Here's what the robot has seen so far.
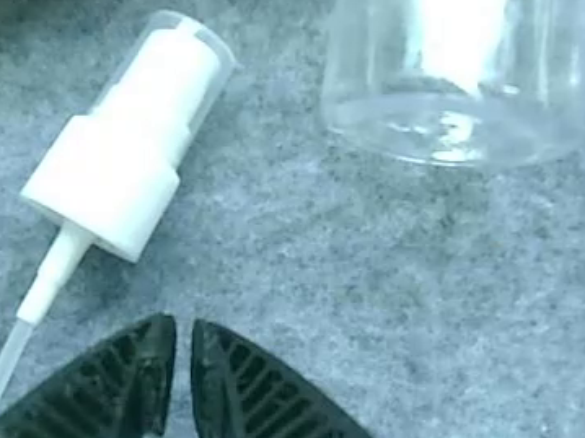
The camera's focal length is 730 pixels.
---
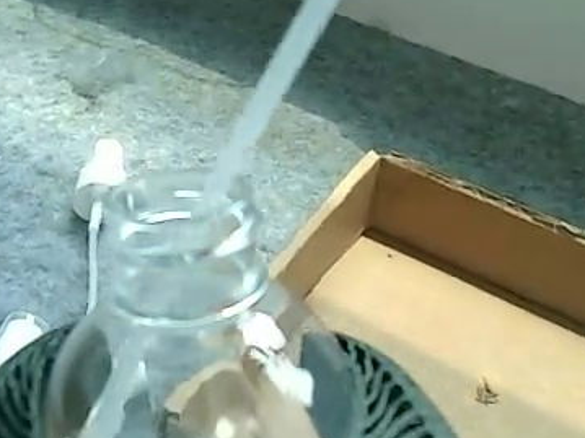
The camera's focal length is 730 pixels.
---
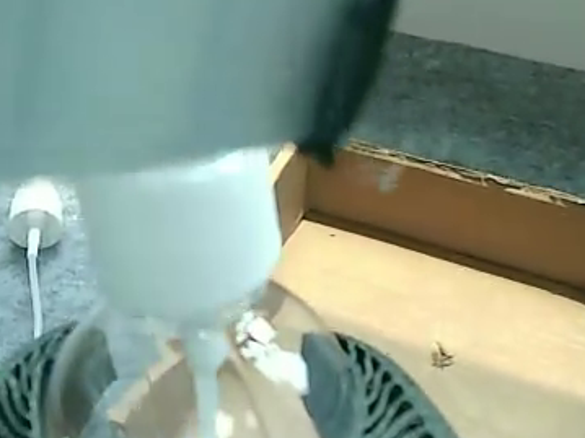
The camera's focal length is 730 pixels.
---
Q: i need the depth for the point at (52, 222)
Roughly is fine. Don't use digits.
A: Three hundred seven millimetres.
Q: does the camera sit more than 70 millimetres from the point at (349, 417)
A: Yes.
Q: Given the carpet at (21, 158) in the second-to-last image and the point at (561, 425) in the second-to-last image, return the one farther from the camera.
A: The carpet at (21, 158) in the second-to-last image.
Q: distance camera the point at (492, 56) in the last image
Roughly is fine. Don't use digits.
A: Four hundred forty-eight millimetres.
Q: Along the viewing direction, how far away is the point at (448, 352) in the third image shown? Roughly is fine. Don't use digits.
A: Two hundred eighty-two millimetres.
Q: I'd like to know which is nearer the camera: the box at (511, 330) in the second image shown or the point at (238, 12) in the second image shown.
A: The box at (511, 330) in the second image shown.
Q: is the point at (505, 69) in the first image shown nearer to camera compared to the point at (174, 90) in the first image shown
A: No.
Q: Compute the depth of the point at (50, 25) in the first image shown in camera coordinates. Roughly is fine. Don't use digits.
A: One hundred thirty-eight millimetres.
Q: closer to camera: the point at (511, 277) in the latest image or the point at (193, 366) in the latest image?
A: The point at (193, 366) in the latest image.
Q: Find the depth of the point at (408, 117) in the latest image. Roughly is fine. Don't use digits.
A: Three hundred ninety-seven millimetres.
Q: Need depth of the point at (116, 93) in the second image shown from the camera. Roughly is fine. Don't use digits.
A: Three hundred ninety millimetres.
